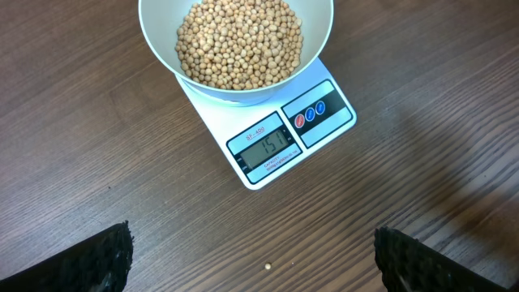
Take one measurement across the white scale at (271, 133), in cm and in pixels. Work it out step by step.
True size: about 14.9 cm
Opposite edges: (214, 135), (323, 65)
Apparent size = sqrt((323 - 214)^2 + (135 - 65)^2) = 130 px
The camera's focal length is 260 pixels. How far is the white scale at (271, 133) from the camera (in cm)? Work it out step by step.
Depth = focal length * true size / apparent size = 260 * 14.9 / 130 = 29.8 cm
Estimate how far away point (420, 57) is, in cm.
34.0
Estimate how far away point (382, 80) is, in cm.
33.2
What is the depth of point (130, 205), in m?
0.290
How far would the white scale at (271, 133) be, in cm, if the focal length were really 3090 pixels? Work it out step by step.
Depth = focal length * true size / apparent size = 3090 * 14.9 / 130 = 354.2 cm
